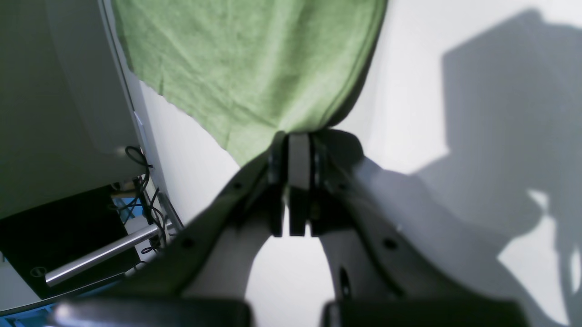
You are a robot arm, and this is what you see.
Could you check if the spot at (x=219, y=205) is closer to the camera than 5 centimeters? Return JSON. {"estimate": false}
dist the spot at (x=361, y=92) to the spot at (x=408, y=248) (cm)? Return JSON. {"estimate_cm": 5.9}
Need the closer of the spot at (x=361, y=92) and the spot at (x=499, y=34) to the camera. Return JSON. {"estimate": "spot at (x=499, y=34)"}
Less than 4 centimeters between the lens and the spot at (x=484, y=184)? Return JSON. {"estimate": false}
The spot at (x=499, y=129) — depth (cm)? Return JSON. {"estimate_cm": 7.1}
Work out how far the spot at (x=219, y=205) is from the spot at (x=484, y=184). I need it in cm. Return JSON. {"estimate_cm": 8.4}
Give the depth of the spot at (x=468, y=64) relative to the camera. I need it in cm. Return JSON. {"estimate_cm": 6.9}
